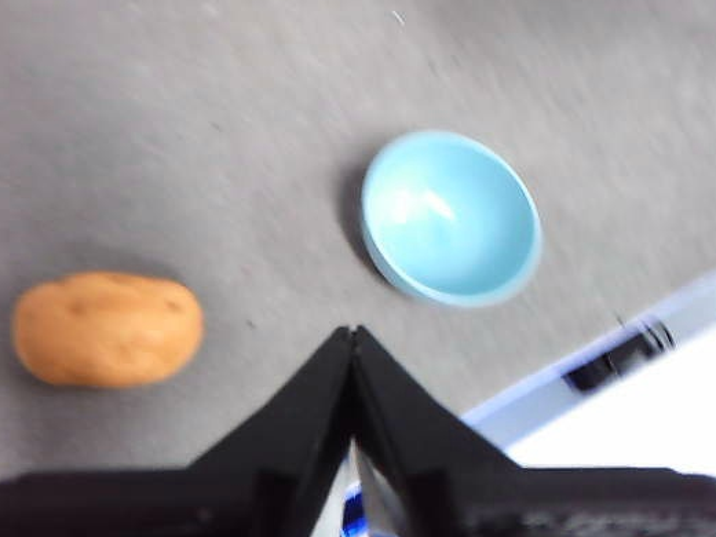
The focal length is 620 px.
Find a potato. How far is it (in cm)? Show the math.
Position in the image: (108, 328)
Edges: (108, 271), (108, 387)
Size in pixels = 387 − 271 = 116 px
Physical size ≈ 5.9 cm
Distance = focal length × physical size / size in pixels = 620 × 5.9 / 116 = 31.5 cm
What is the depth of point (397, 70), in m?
0.504
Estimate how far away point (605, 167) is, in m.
0.521
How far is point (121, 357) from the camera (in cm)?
31.3
